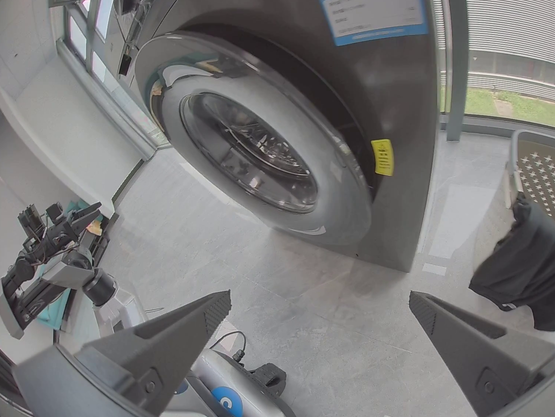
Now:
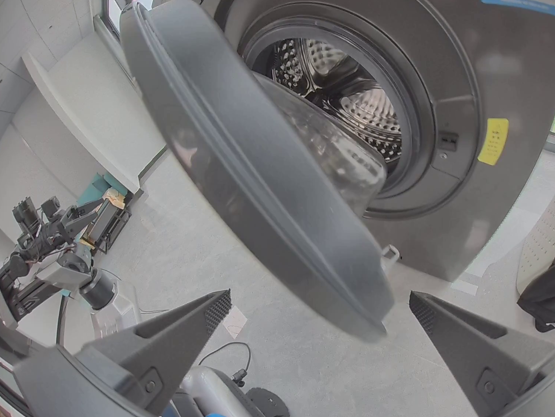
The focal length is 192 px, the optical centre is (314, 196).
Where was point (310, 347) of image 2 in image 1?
[287, 346]
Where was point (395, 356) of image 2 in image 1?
[363, 345]
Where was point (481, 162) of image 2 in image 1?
[380, 174]
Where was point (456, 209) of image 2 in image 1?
[379, 212]
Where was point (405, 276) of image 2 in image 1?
[365, 272]
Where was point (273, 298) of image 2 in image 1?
[250, 304]
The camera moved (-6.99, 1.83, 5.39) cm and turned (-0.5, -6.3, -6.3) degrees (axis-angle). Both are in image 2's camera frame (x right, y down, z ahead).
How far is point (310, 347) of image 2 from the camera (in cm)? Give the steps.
In image 1: (287, 346)
Lens distortion: too large to triangulate
Estimated depth ≈ 48.4 cm
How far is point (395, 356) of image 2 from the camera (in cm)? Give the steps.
In image 1: (363, 345)
Lens distortion: too large to triangulate
Estimated depth ≈ 39.4 cm
